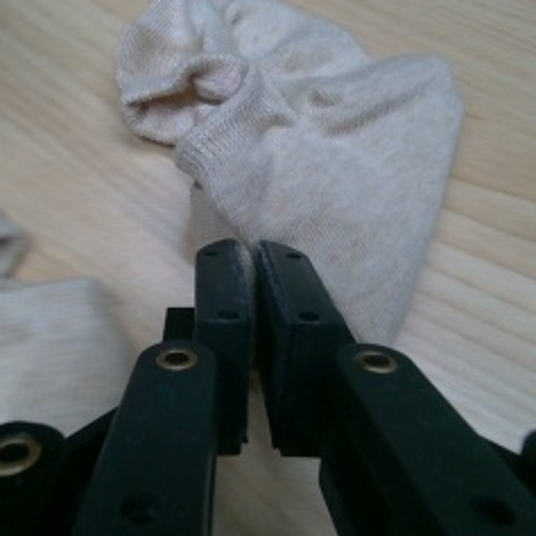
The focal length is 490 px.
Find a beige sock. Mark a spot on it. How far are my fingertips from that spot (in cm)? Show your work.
Where the fingertips would meet: at (246, 295), depth ~ 11.2 cm
Beige sock: at (308, 127), depth ~ 11.3 cm
Ahead = object depth - fingertip depth = 11.3 - 11.2 = 0.1 cm
Right of the fingertips ~ 1.4 cm
Down from the fingertips ~ -3.8 cm
Total distance = sqrt(ahead**2 + right**2 + down**2) = sqrt(0.1**2 + 1.4**2 + (-3.8)**2) = 4.1 cm
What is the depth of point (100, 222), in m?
0.126
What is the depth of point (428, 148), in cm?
11.3
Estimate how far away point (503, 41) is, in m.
0.155
